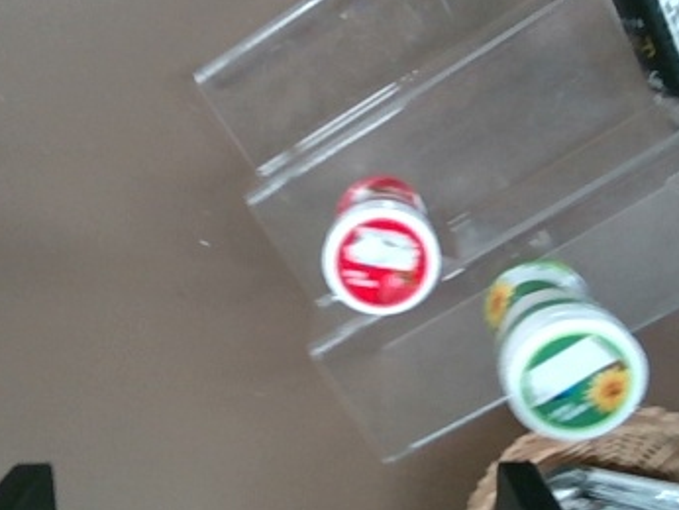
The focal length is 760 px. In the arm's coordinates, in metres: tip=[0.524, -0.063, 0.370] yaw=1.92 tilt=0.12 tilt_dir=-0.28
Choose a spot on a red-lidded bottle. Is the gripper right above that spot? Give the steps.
Red-lidded bottle: at (381, 259)
Going straight down, the gripper lands at: (340, 219)
Offset right in the picture ≈ 0.020 m
Offset up in the picture ≈ -0.019 m
Picture right, in the arm's axes = (cos(yaw), sin(yaw)) = (cos(1.92), sin(1.92)) = (-0.342, 0.940)
Picture up, in the arm's axes = (-sin(yaw), cos(yaw)) = (-0.940, -0.342)
Move = offset right · picture right + offset up · picture up = 0.020 · (-0.342, 0.940) + (-0.019) · (-0.940, -0.342) = (0.011, 0.025) m
Goal = tip + move = (0.524, -0.063) + (0.011, 0.025) = (0.535, -0.038) m
Length of the move = √(0.011² + 0.025²) = 0.027 m
Lined up (within 0.02 m)? 0.027 ≥ 0.02, so no
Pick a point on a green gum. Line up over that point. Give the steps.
Green gum: at (570, 365)
Going straight down, the gripper lands at: (340, 219)
Offset right in the picture ≈ 0.096 m
Offset up in the picture ≈ -0.044 m
Picture right, in the arm's axes = (cos(yaw), sin(yaw)) = (cos(1.92), sin(1.92)) = (-0.342, 0.940)
Picture up, in the arm's axes = (-sin(yaw), cos(yaw)) = (-0.940, -0.342)
Move = offset right · picture right + offset up · picture up = 0.096 · (-0.342, 0.940) + (-0.044) · (-0.940, -0.342) = (0.009, 0.105) m
Goal = tip + move = (0.524, -0.063) + (0.009, 0.105) = (0.533, 0.042) m
Length of the move = √(0.009² + 0.105²) = 0.105 m
Lined up to begin with (within 0.02 m)? 0.105 ≥ 0.02, so no
